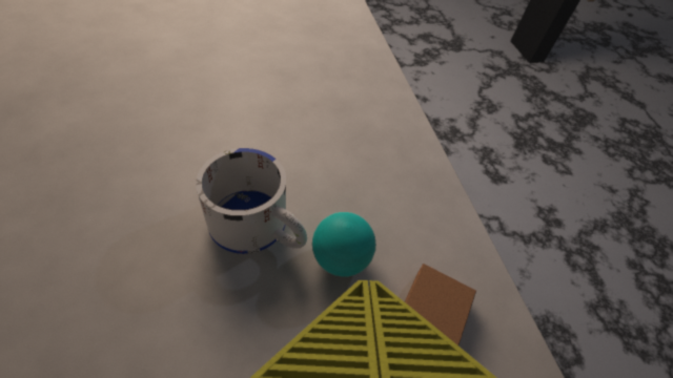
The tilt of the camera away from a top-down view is 39°.
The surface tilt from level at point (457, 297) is 0°.
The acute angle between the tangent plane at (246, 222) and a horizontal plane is 90°.
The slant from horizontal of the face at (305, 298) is 0°.
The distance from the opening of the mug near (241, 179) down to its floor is 5.8 centimetres.
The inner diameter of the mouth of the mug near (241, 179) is 6.6 centimetres.
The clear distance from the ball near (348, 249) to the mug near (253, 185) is 0.5 centimetres.
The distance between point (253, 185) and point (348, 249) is 13.2 centimetres.
